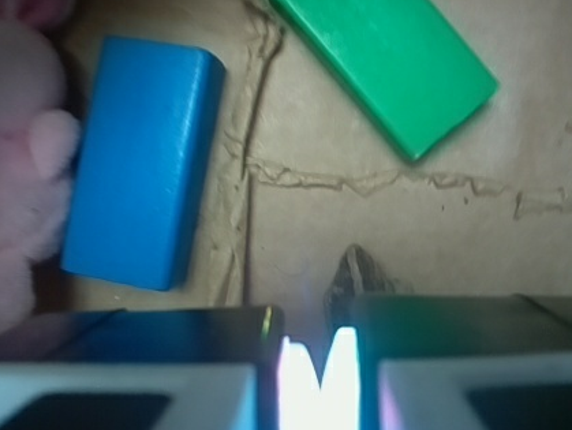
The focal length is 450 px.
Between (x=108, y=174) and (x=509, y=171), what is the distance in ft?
0.352

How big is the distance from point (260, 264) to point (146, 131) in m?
0.048

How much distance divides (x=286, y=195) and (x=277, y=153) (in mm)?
12

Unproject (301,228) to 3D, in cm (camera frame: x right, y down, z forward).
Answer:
(0.4, 0.4, 12.9)

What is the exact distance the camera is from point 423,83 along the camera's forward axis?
0.108 meters

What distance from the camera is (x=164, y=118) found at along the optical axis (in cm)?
11.3

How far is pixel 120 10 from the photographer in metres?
0.126

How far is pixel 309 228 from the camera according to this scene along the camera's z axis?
129mm

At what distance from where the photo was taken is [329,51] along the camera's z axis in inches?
4.30

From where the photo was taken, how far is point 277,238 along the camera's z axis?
13.0cm

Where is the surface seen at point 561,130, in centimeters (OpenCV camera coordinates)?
(7.6, -2.3, 11.8)

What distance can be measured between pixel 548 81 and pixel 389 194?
5.4cm

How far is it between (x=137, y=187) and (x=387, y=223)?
0.068m

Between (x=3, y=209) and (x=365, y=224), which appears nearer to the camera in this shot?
(x=3, y=209)

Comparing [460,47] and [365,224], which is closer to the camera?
[460,47]

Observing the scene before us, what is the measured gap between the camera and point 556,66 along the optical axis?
0.116m

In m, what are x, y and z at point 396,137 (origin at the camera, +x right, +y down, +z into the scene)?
(0.028, -0.019, 0.111)

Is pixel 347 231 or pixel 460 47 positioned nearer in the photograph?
pixel 460 47

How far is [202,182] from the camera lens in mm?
125

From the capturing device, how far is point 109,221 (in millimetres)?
114
